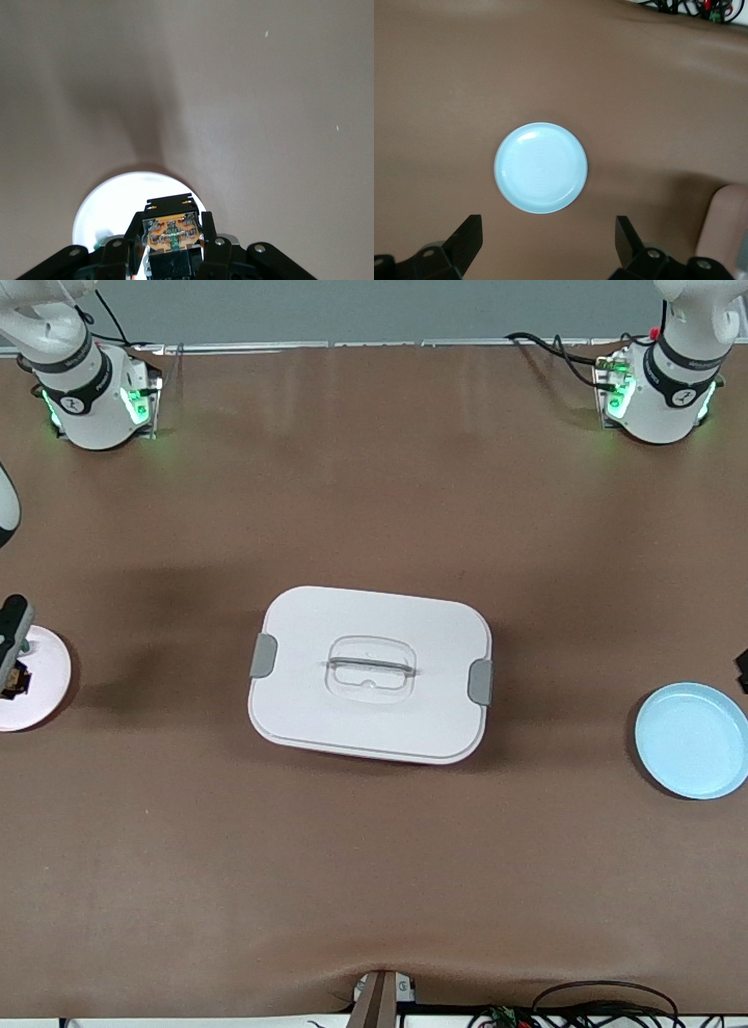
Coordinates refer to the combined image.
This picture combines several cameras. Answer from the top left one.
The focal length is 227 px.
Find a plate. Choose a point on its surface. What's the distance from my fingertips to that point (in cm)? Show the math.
Where the fingertips would meet: pixel (173, 222), depth ~ 16.4 cm
Plate: pixel (111, 204), depth ~ 30.4 cm
Ahead = object depth - fingertip depth = 30.4 - 16.4 = 14.0 cm
Right of the fingertips ~ -9.2 cm
Down from the fingertips ~ 2.6 cm
Straight-line distance = sqrt(ahead**2 + right**2 + down**2) = sqrt(14.0**2 + (-9.2)**2 + 2.6**2) = 17.0 cm
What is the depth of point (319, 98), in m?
0.32
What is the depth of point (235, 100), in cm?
30.9
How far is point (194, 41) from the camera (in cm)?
29.6
